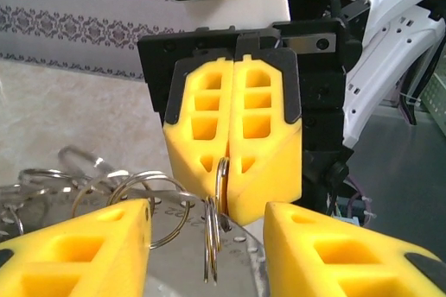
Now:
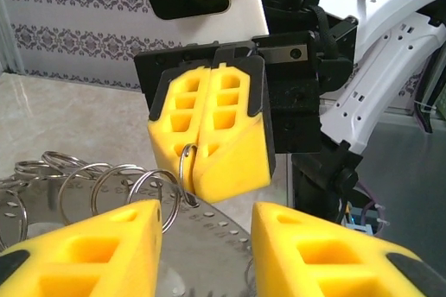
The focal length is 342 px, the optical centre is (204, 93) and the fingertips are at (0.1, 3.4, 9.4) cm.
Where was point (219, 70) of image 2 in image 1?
[244, 63]
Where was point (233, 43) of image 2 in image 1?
[255, 31]
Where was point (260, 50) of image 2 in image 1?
[284, 39]
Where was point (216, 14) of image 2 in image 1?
out of view
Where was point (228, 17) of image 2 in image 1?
[248, 0]
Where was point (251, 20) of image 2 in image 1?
[272, 3]
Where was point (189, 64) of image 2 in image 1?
[206, 54]
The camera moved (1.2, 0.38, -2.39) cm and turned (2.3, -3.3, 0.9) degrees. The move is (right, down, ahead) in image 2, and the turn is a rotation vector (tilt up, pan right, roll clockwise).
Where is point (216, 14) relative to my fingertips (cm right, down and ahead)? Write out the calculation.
In image 1: out of view, so can't triangulate
Estimated depth: about 18.7 cm
Right of the camera = (x - centre x) * depth / focal length = (216 - 204) * 18.7 / 342 = 0.7 cm
Down from the camera = (y - centre y) * depth / focal length = (14 - 93) * 18.7 / 342 = -4.3 cm
From the fingertips = (right, down, depth) - fingertips = (0.7, -4.3, 18.7) - (0.1, 3.4, 9.4) = (0.6, -7.7, 9.3) cm
Between the fingers? no
